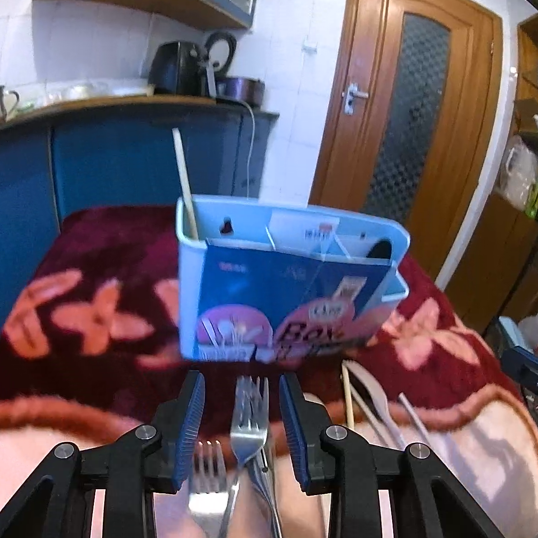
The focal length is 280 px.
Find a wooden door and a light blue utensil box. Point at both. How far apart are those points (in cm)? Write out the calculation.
Wooden door: pixel (409, 111), depth ≈ 93.5 cm
Light blue utensil box: pixel (286, 287), depth ≈ 16.7 cm
Difference in the image plane ≈ 123.4 cm
Depth difference = 93.5 - 16.7 = 76.8 cm
Distance = sqrt(difference in the image plane^2 + depth difference^2) = sqrt(123.4^2 + 76.8^2) = 145.3 cm
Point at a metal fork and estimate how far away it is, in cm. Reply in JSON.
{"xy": [250, 419], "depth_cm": 18.0}
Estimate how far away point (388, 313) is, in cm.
22.1
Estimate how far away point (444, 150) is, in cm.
96.7
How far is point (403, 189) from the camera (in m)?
1.192
